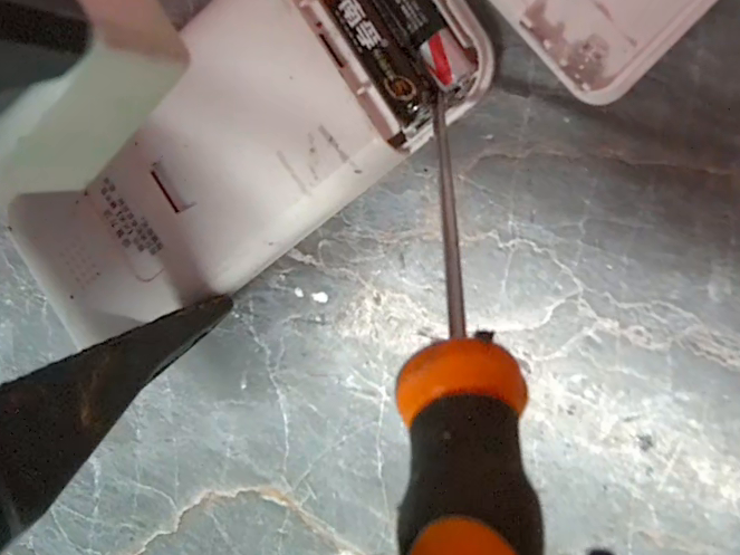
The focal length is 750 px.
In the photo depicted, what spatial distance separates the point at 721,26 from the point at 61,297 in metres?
0.18

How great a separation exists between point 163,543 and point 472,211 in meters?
0.13

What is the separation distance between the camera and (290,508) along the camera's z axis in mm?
222

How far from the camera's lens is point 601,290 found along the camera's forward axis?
17.5 centimetres

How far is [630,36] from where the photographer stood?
0.15 metres

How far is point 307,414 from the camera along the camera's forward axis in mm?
212

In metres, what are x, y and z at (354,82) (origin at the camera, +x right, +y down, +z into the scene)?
(-0.003, -0.042, 0.170)

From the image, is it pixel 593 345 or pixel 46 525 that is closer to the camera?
pixel 593 345

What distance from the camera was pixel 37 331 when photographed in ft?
0.79

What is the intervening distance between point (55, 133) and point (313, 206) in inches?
3.56

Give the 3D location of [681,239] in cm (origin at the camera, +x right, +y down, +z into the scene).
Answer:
(7.2, -0.8, 16.5)

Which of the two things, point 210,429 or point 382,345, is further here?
point 210,429

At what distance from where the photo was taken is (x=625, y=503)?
185 mm

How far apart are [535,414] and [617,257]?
0.04 metres

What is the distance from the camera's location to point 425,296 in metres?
0.19

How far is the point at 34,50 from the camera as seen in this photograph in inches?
3.14

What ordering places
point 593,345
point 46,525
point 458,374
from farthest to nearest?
1. point 46,525
2. point 593,345
3. point 458,374
